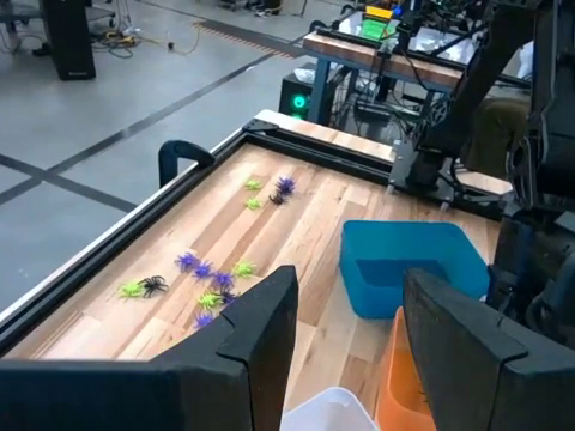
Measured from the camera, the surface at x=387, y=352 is 435 mm away.
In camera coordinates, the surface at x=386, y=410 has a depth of 366 mm.
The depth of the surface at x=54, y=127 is 2545 mm.
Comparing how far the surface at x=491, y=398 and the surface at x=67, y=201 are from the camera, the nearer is the surface at x=491, y=398.
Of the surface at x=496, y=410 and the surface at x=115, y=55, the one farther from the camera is the surface at x=115, y=55.
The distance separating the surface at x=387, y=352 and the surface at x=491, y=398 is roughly 405 mm.
